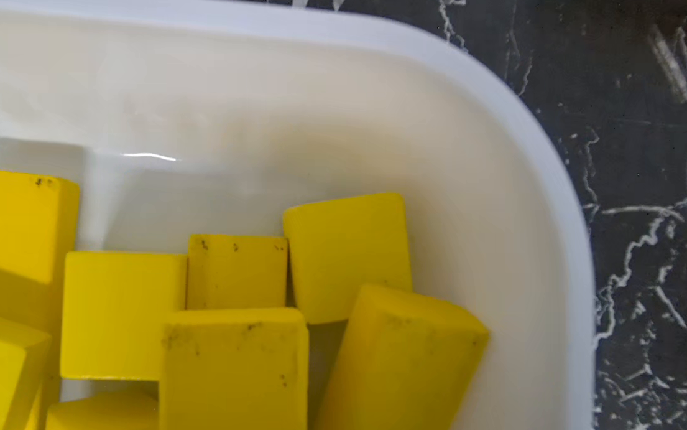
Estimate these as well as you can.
Camera-to-surface at 393,326 range? -> Roughly 4 inches.
What's the range from the camera to the surface at 525,307? -> I'd estimate 4 inches.
If you stretched a string from the surface at 280,185 straight to the surface at 350,66, how long would it be? -> The distance is about 2 inches.
Compute the depth of the surface at 280,185 in camera coordinates. -> 5 inches or so.
